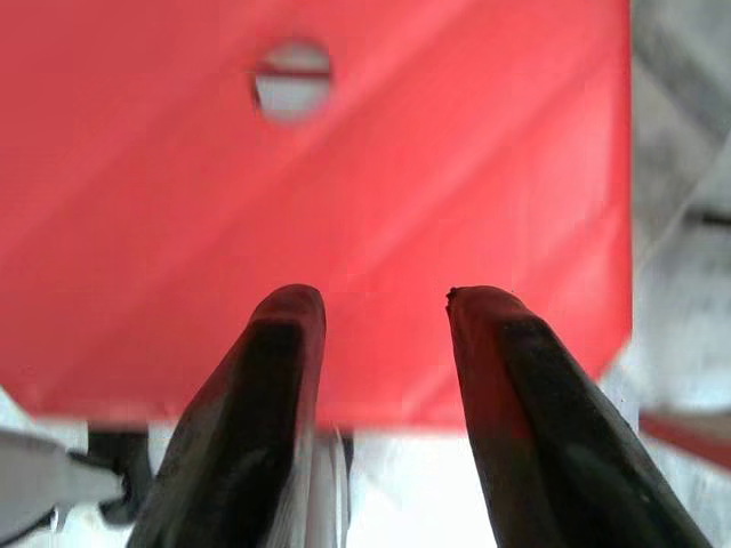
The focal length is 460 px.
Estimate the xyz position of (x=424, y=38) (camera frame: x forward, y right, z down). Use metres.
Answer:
(0.172, 0.023, -0.087)

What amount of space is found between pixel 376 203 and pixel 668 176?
626 millimetres

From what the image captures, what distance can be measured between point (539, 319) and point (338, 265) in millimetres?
102

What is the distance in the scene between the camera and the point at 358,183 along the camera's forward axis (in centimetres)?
17.0

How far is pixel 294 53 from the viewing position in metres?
0.17

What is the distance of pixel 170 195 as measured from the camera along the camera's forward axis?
6.74 inches

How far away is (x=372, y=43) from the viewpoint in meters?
0.17

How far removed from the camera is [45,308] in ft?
0.57

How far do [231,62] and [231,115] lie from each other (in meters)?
0.02

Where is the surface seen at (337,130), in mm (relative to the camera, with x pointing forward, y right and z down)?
(171, -10, -52)

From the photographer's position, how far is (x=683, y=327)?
2.020 ft

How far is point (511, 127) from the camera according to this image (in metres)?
0.17

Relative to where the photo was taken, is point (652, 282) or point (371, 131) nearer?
point (371, 131)

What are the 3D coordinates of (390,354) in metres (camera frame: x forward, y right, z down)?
(0.167, 0.010, 0.030)

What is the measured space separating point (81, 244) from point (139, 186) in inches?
1.22

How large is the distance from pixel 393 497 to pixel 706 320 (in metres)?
0.48

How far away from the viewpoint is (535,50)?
0.17 m

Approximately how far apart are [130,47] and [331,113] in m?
0.08

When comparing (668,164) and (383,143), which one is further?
(668,164)

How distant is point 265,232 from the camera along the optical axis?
0.17 metres

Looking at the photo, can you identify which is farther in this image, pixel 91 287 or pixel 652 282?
pixel 652 282
